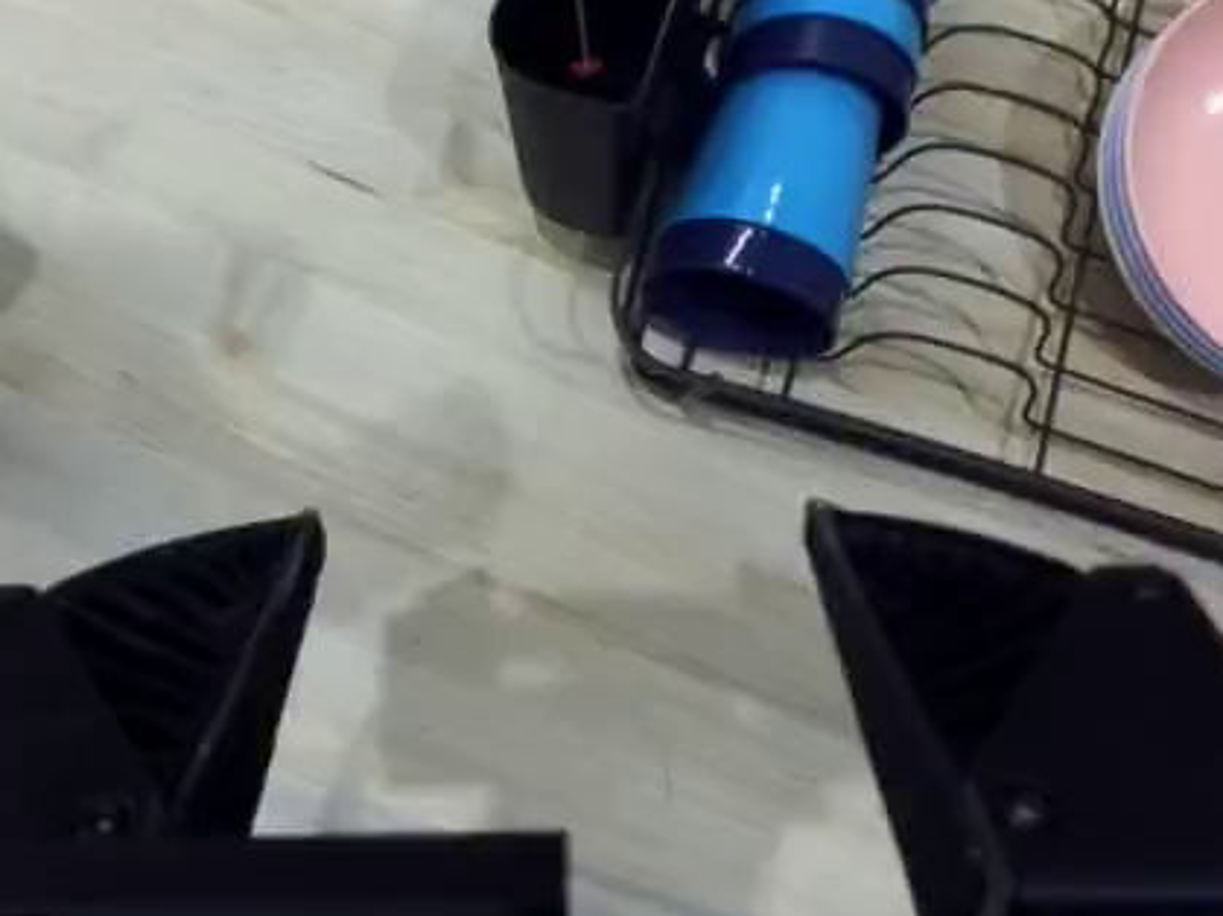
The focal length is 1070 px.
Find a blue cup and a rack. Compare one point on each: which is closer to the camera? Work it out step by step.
Blue cup: pixel (754, 246), depth: about 36.4 cm
Rack: pixel (999, 377), depth: about 46.2 cm
Comparison: 36.4 < 46.2
Answer: blue cup
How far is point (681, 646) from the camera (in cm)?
43.6
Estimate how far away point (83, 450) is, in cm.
43.2
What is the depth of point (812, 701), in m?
0.436
